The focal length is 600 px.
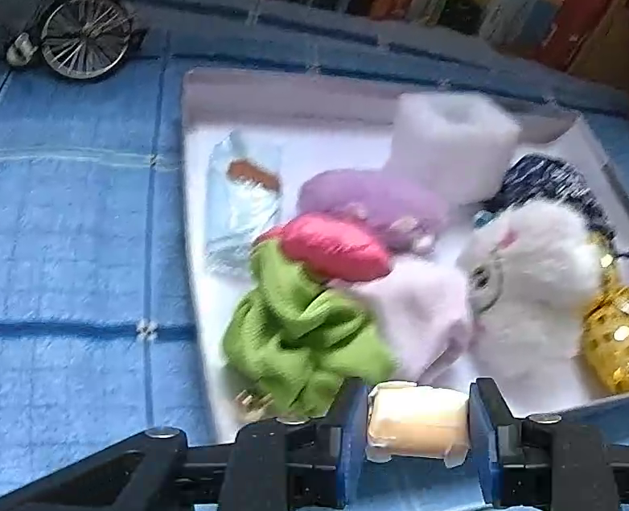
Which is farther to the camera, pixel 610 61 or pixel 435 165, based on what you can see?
pixel 610 61

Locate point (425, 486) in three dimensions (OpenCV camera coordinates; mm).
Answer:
(49, 108, 263)

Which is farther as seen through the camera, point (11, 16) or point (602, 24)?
point (602, 24)

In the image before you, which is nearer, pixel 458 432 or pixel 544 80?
pixel 458 432

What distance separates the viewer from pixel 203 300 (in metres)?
0.29

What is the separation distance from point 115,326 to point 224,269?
0.06 metres

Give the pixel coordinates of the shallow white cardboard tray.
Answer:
[201, 305]

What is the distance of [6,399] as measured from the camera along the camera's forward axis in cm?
23.6

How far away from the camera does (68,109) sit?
1.125ft

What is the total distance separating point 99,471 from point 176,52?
0.37 meters

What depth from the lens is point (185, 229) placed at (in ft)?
0.99

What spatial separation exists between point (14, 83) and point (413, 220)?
27.0 cm

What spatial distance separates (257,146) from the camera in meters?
0.35

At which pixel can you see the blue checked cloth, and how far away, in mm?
[24, 257], 277 mm

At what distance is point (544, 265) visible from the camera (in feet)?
0.89

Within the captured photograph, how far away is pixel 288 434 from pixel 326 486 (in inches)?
0.45

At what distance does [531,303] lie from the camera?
0.28 meters

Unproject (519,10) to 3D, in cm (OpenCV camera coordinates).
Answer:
(19.3, -24.0, 52.8)

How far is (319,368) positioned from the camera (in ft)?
0.80
